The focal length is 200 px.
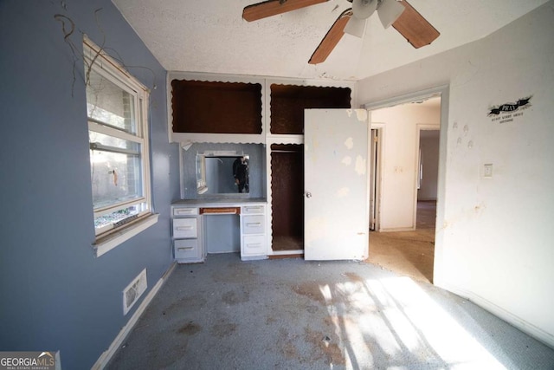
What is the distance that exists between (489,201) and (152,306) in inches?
120

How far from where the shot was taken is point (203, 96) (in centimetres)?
279

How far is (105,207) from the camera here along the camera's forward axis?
1318 millimetres

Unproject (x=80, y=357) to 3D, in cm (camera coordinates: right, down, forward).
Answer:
(-102, 89, 104)

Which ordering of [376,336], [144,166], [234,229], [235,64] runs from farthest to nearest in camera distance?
[234,229], [235,64], [144,166], [376,336]

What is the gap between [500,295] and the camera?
1.64 meters

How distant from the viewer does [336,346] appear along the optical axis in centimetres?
137

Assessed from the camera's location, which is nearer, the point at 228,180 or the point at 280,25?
the point at 280,25

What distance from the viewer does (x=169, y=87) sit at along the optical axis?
96.7 inches

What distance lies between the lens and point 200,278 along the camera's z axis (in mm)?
2240

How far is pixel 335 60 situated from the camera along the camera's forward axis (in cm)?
220

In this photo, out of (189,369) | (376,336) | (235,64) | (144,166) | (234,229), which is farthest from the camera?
(234,229)

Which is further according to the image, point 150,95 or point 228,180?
point 228,180

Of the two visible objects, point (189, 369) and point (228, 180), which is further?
point (228, 180)

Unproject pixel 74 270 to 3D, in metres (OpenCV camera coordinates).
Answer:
(-1.03, 0.44, 1.03)

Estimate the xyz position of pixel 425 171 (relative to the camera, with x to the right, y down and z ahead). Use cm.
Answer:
(543, -51, 736)

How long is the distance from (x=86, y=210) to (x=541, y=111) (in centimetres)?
301

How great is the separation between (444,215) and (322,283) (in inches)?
55.1

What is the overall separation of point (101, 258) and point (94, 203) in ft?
1.14

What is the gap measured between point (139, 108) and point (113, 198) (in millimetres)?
869

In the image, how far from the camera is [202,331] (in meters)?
1.50

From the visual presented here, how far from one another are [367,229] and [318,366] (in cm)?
177

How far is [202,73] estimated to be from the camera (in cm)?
247
